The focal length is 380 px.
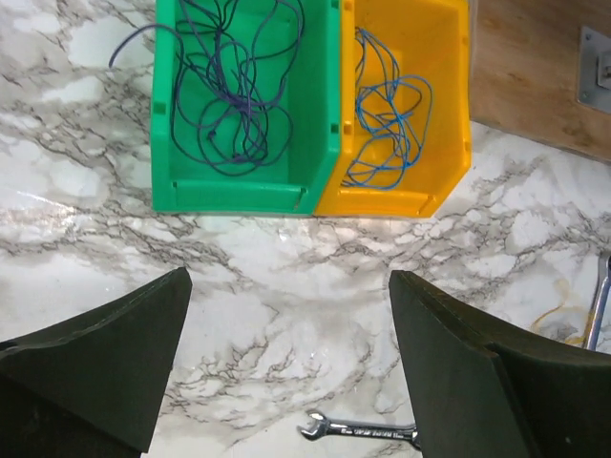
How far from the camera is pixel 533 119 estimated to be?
432mm

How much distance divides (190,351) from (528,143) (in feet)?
1.436

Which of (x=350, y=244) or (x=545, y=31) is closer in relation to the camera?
(x=350, y=244)

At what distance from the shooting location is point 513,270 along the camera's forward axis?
1.414ft

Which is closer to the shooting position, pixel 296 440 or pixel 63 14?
pixel 63 14

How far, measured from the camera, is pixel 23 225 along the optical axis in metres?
0.252

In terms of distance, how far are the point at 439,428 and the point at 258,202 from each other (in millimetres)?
207

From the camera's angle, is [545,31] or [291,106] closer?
[291,106]

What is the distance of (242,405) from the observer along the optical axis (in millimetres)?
307

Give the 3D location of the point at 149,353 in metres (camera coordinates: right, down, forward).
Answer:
(-0.047, 0.036, 0.110)

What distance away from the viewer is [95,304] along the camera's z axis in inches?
10.54

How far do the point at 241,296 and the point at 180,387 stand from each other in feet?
0.274

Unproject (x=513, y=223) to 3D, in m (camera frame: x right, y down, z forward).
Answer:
(0.239, -0.011, 0.432)

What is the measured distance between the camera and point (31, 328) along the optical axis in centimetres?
25.2

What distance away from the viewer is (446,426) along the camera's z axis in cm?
9.6

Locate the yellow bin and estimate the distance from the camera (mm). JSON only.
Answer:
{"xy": [449, 57], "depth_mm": 307}

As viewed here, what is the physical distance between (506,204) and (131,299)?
43.0cm

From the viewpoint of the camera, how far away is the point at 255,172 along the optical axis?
0.311 meters
